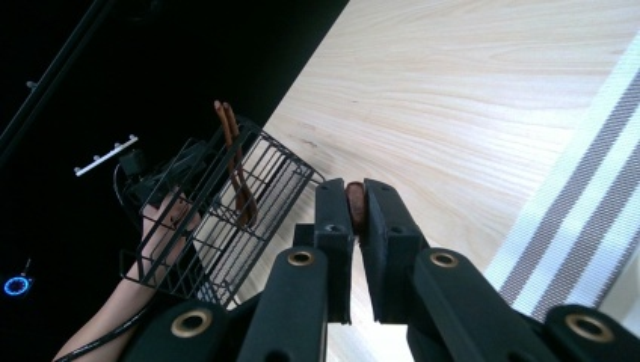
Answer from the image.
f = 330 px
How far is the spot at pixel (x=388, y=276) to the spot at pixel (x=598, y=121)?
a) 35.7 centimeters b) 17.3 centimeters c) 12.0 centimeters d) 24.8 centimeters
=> d) 24.8 centimeters
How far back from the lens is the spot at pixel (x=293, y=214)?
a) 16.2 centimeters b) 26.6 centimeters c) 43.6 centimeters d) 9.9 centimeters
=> c) 43.6 centimeters
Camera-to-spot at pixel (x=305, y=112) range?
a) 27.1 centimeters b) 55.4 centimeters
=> b) 55.4 centimeters
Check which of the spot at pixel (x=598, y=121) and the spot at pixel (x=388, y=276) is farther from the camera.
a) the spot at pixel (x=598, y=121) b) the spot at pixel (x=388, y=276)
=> a) the spot at pixel (x=598, y=121)
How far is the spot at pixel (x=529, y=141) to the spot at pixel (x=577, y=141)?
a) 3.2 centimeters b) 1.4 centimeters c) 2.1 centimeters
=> a) 3.2 centimeters
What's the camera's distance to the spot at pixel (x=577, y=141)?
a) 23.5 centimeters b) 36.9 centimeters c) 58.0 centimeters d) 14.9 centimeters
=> a) 23.5 centimeters
